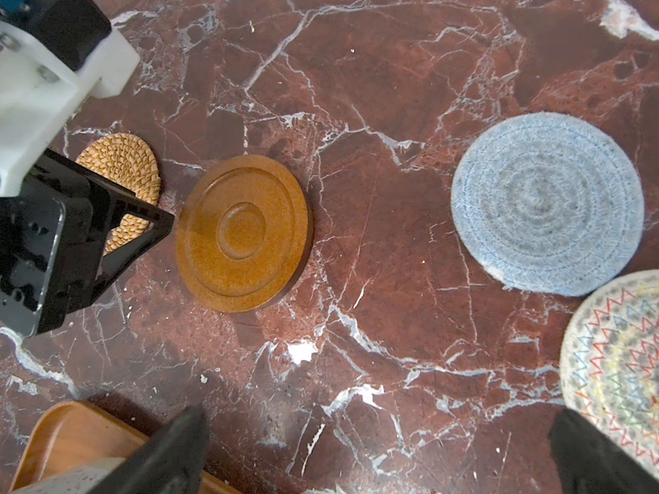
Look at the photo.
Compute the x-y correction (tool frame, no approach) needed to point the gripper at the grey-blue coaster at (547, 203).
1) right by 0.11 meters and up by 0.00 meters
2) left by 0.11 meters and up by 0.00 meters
1) right by 0.11 meters and up by 0.00 meters
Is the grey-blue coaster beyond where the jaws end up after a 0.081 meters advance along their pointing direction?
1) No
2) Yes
2) Yes
